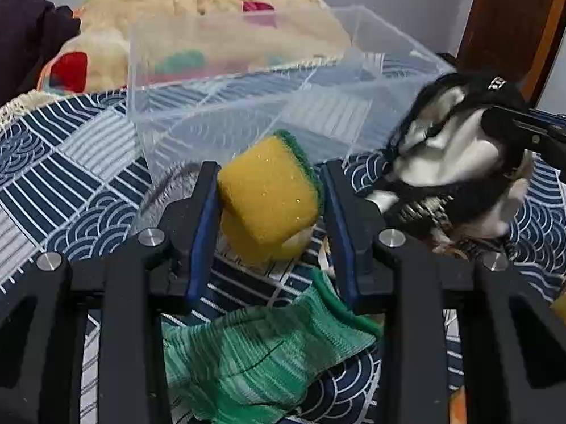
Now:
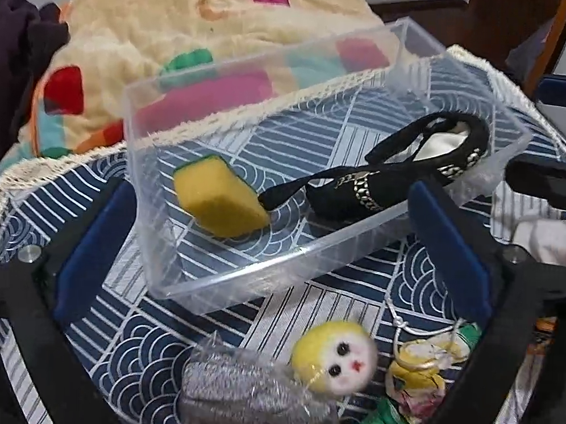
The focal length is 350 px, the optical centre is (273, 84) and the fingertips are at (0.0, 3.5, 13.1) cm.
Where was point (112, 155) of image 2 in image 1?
[111, 91]
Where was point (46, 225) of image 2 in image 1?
[45, 130]
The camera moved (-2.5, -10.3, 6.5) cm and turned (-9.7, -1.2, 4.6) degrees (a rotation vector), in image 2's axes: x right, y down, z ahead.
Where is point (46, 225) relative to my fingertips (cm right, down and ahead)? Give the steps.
Same point in image 1: (45, 130)
Lens distortion: too large to triangulate
Depth by eye ≈ 22.6 cm
Right of the camera ≈ -18.6 cm
Down from the camera ≈ 11.6 cm
Offset = (right, down, depth) - fingertips = (-18.6, 11.6, 22.6) - (0.0, 3.5, 13.1) = (-18.6, 8.1, 9.5) cm
Between the fingers? no
